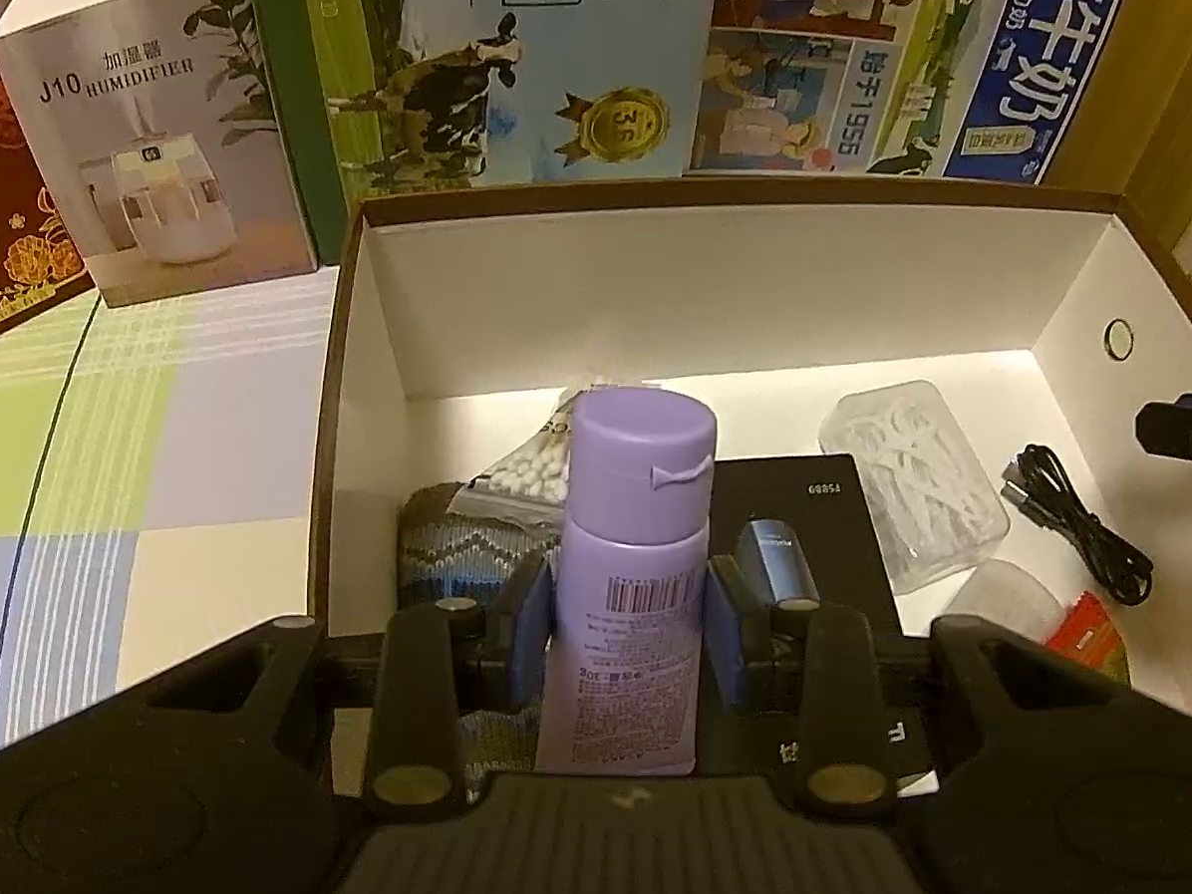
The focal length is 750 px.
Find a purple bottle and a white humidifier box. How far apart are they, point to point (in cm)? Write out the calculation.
Purple bottle: at (636, 534), depth: about 13.3 cm
White humidifier box: at (170, 201), depth: about 31.1 cm
Difference in the image plane: about 26.0 cm
Depth difference = 31.1 - 13.3 = 17.8 cm
Distance = sqrt(difference in the image plane^2 + depth difference^2) = sqrt(26.0^2 + 17.8^2) = 31.5 cm
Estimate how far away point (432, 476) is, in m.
0.308
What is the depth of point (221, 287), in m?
0.364
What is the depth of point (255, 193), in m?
0.327
